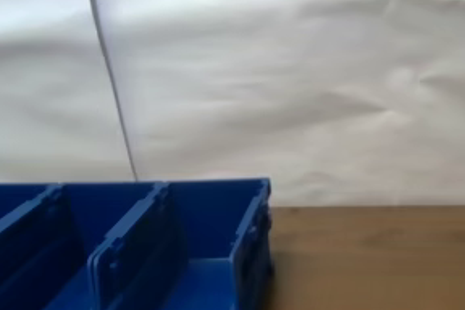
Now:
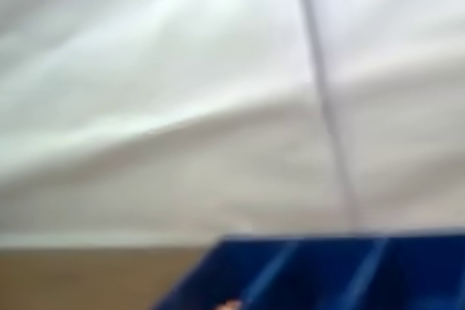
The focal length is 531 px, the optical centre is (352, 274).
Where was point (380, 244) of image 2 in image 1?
[157, 187]
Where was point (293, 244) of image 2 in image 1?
[52, 187]
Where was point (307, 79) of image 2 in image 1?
[81, 12]
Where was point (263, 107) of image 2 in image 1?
[26, 39]
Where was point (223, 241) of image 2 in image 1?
out of view
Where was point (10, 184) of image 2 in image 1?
out of view
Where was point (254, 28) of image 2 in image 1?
out of view
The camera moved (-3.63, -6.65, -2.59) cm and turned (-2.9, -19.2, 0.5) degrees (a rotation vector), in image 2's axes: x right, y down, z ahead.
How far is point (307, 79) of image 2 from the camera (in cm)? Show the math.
In image 1: (81, 12)
Lens distortion: small
Without the rotation = (81, 12) rotated by (2.9, 19.2, -0.5) degrees = (273, 8)
Parallax in y = 8 - 79 = -71 px
Pixels from centre = 8 - 274 = -266 px
Depth = (focal length * move down - pixels from centre * move ahead) / parallax = (531 * (-6.65) - (-266) * (-2.59)) / (-71) = (-3531.15 - 688.94) / (-71) = -4220.09 / (-71) = 59.4 cm
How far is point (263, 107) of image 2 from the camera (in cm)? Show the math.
In image 1: (26, 39)
Lens distortion: small
Without the rotation = (26, 39) rotated by (2.9, 19.2, -0.5) degrees = (230, 41)
Parallax in y = 41 - 107 = -66 px
Pixels from centre = 41 - 274 = -233 px
Depth = (focal length * move down - pixels from centre * move ahead) / parallax = (531 * (-6.65) - (-233) * (-2.59)) / (-66) = (-3531.15 - 603.47) / (-66) = -4134.62 / (-66) = 62.6 cm
